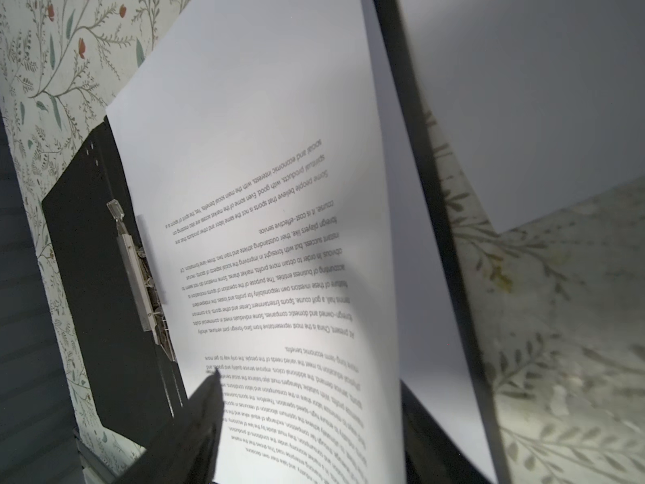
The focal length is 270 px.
Input: If you measured from the camera, would the surface at x=288, y=430 or the surface at x=425, y=39 be closer?
Output: surface at x=425, y=39
Input: If you measured from the camera, would the surface at x=306, y=436 or the surface at x=318, y=77 be closer?
Output: surface at x=318, y=77
Input: If you measured from the camera, would the surface at x=498, y=259 or the surface at x=262, y=100 be closer?
Output: surface at x=498, y=259
